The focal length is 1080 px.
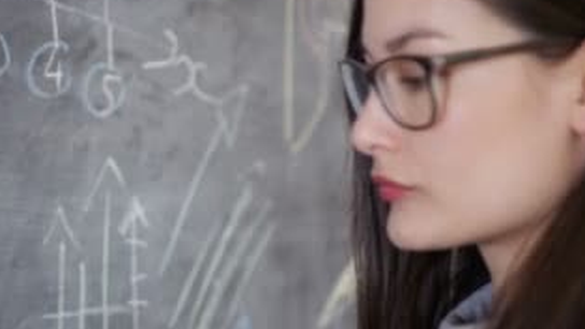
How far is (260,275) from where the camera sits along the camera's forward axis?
1.39 m

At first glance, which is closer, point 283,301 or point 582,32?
point 582,32

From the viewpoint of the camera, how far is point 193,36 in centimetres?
128

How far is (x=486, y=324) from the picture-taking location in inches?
32.4

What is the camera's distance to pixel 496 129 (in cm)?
78

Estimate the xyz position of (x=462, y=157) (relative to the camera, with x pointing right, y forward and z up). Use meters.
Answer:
(0.12, 0.79, 0.00)

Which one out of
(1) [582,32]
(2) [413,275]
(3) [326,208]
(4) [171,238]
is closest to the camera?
(1) [582,32]

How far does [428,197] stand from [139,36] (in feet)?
1.65

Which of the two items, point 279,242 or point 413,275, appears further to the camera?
point 279,242

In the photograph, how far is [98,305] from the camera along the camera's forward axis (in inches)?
45.4

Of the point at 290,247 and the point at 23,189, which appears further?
the point at 290,247

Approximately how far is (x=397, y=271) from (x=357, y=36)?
0.23 meters

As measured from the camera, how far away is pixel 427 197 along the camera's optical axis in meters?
0.82

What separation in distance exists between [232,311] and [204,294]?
0.06m

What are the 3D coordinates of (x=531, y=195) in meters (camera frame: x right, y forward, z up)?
(0.17, 0.79, -0.02)

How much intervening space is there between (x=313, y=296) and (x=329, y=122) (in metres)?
0.24

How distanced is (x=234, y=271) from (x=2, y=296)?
14.4 inches

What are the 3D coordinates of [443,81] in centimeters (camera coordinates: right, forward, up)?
(11, 78, 6)

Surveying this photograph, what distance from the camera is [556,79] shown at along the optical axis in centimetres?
78

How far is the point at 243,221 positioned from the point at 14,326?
38 centimetres

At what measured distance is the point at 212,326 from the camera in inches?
51.6

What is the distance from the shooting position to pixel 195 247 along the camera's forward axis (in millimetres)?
1287

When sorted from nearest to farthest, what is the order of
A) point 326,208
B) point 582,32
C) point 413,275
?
point 582,32 < point 413,275 < point 326,208
